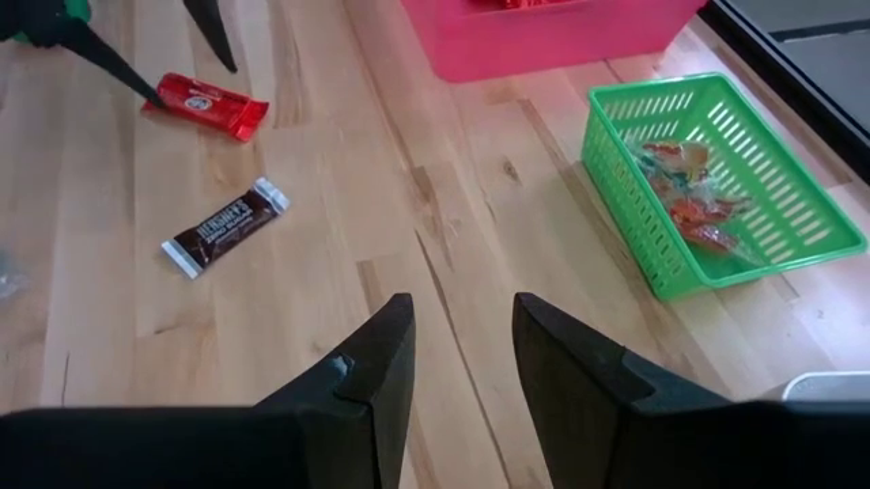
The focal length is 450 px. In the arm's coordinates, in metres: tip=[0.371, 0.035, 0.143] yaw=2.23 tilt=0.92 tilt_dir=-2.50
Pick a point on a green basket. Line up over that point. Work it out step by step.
Green basket: pixel (795, 231)
Going straight down, the gripper lands at: (445, 425)
Offset right in the image ≈ 0.225 m
Offset up in the image ≈ 0.112 m
Image right, in the arm's axes = (cos(yaw), sin(yaw)) = (cos(2.23), sin(2.23)) = (-0.612, 0.790)
Image up, in the arm's axes = (-sin(yaw), cos(yaw)) = (-0.790, -0.612)
Move = offset right × image right + offset up × image up = 0.225 × (-0.612, 0.790) + 0.112 × (-0.790, -0.612) = (-0.226, 0.109) m
Target = tip + move = (0.371, 0.035) + (-0.226, 0.109) = (0.145, 0.144) m
Distance to move = √((-0.226)² + 0.109²) = 0.251 m
Lined up already (within 0.02 m)? 0.251 ≥ 0.02, so no
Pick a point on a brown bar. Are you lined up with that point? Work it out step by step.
Brown bar: pixel (200, 243)
Going straight down, the gripper lands at: (445, 425)
Offset right in the image ≈ -0.152 m
Offset up in the image ≈ 0.103 m
Image right, in the arm's axes = (cos(yaw), sin(yaw)) = (cos(2.23), sin(2.23)) = (-0.612, 0.790)
Image up, in the arm's axes = (-sin(yaw), cos(yaw)) = (-0.790, -0.612)
Move = offset right × image right + offset up × image up = -0.152 × (-0.612, 0.790) + 0.103 × (-0.790, -0.612) = (0.012, -0.183) m
Target = tip + move = (0.371, 0.035) + (0.012, -0.183) = (0.383, -0.148) m
Distance to move = √(0.012² + (-0.183)²) = 0.183 m
Lined up (within 0.02 m)? 0.183 ≥ 0.02, so no
